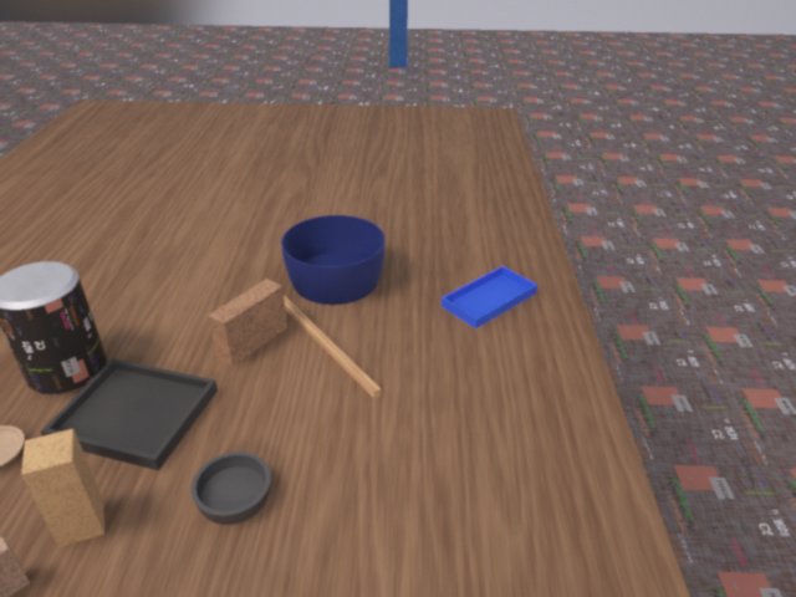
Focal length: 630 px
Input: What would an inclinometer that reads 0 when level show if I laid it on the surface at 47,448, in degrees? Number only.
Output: 0
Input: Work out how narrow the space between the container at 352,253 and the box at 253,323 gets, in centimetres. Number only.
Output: 4.3
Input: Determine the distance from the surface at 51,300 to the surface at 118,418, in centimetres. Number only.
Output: 12.0
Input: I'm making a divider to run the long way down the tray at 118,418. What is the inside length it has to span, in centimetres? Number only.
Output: 10.5
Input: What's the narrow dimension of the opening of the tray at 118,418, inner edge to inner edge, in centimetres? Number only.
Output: 9.2
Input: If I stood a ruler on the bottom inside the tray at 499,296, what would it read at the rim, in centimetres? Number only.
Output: 1.1
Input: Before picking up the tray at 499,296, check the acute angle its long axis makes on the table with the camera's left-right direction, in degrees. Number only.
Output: 41
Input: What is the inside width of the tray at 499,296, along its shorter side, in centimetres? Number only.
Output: 5.1
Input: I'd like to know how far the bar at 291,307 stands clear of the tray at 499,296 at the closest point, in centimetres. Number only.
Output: 14.0
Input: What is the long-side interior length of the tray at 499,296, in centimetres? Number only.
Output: 10.1
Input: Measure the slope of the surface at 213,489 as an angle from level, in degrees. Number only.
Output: 0
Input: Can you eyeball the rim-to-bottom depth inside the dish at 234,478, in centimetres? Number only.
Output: 1.2
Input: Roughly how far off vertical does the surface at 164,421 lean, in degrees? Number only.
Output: 90
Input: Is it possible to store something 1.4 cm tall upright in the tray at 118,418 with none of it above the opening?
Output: No.
